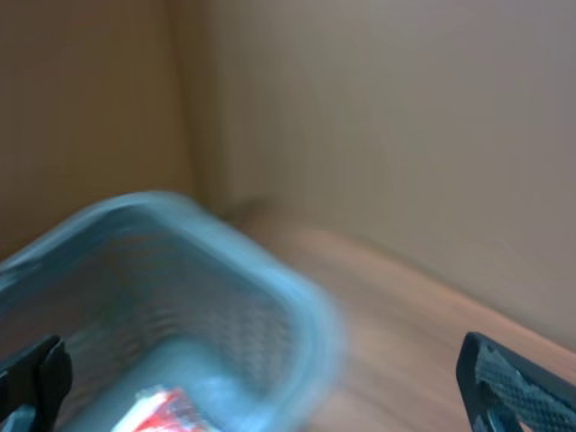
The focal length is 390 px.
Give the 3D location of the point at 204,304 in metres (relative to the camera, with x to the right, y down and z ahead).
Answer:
(-0.102, 0.107, 0.469)

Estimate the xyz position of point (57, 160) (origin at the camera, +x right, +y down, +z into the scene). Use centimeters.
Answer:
(-31.7, -7.7, 51.4)

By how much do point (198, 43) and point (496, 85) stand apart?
1.417 feet

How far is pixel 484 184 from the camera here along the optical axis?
21.55 inches

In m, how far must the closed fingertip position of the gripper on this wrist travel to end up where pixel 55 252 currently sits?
0.36

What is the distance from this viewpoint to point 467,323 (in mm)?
634

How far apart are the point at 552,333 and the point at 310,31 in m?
0.58

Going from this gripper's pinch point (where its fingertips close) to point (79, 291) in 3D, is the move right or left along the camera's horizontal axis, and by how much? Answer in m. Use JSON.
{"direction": "left", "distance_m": 0.223}

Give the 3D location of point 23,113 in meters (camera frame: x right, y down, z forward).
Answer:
(-0.323, -0.125, 0.453)

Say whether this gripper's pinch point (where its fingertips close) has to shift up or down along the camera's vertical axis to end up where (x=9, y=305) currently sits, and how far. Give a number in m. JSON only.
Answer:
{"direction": "down", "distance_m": 0.051}

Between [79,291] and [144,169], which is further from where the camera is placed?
[144,169]

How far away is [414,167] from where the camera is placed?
60.1 cm

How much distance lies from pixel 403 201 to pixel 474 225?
0.364 ft

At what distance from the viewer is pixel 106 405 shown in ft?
1.66

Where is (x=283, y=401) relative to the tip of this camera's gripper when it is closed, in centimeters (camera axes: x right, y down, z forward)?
(0.3, 10.2, 19.0)

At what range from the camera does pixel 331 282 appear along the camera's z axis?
69.4cm

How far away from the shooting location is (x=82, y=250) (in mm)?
396

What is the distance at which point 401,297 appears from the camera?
67.2 cm

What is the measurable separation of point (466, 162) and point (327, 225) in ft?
1.04

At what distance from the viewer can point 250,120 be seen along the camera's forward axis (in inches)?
30.16

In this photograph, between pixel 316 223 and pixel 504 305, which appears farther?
pixel 316 223

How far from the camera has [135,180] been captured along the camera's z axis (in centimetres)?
63.7

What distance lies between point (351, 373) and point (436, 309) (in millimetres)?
188

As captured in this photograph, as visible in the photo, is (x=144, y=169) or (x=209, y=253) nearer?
(x=209, y=253)

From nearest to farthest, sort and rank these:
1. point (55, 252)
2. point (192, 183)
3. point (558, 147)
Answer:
point (55, 252)
point (558, 147)
point (192, 183)

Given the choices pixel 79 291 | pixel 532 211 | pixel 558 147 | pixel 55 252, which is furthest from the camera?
pixel 532 211

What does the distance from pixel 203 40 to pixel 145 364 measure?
50.6 centimetres
